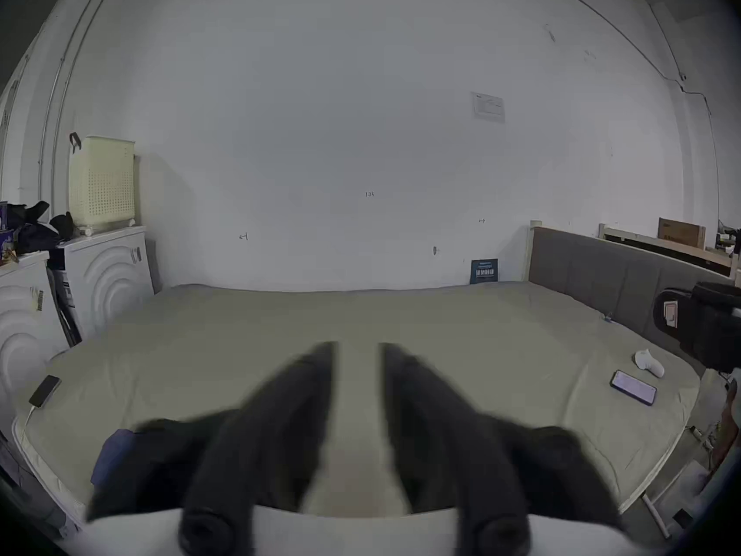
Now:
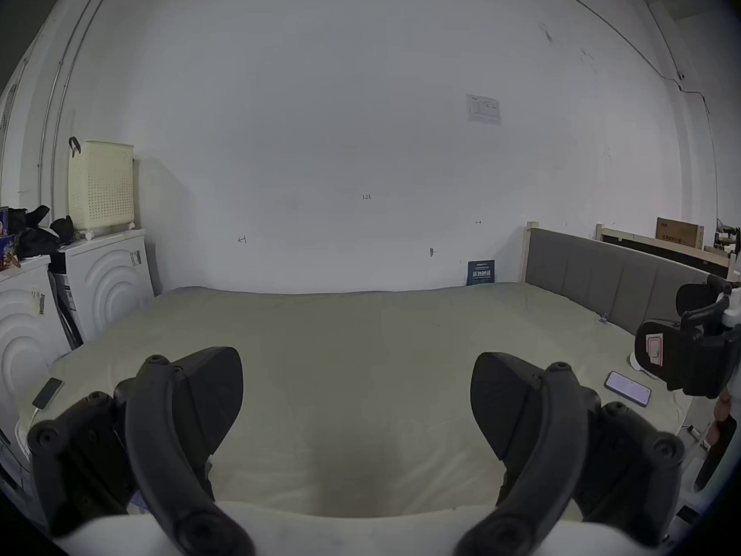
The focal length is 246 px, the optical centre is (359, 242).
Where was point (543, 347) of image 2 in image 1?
[548, 347]
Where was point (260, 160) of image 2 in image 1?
[262, 156]
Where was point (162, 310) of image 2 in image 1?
[161, 309]
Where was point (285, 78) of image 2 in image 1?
[288, 74]
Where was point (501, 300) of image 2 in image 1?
[505, 299]
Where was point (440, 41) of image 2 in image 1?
[444, 39]
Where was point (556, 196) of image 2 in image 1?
[559, 195]
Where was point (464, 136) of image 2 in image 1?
[468, 134]
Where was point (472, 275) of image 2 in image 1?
[475, 273]
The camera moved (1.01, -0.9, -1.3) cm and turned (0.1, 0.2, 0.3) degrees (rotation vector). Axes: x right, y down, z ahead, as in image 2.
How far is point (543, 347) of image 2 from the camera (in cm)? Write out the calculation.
In image 1: (548, 347)
Lens distortion: too large to triangulate
Depth by eye: about 59.1 cm
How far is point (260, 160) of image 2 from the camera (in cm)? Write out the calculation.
In image 1: (262, 156)
Lens distortion: too large to triangulate
Depth by eye: about 112.4 cm
